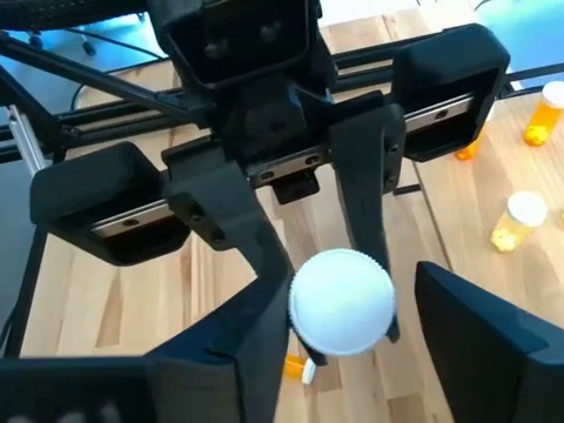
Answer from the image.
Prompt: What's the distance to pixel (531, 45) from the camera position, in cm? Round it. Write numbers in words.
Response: One hundred seventy-one centimetres.

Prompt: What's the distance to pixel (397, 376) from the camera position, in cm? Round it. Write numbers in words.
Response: Forty-one centimetres.

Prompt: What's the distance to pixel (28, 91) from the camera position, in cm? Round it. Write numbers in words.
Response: Sixty-six centimetres.

